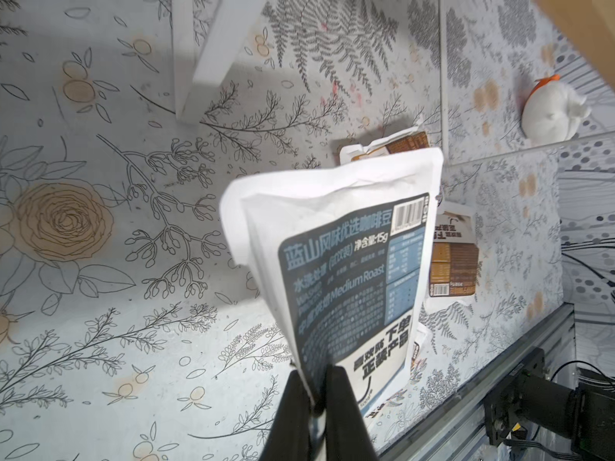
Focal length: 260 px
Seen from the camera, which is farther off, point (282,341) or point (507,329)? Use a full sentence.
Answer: Of point (282,341) and point (507,329), the more distant from the viewpoint is point (507,329).
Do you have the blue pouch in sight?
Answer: Yes.
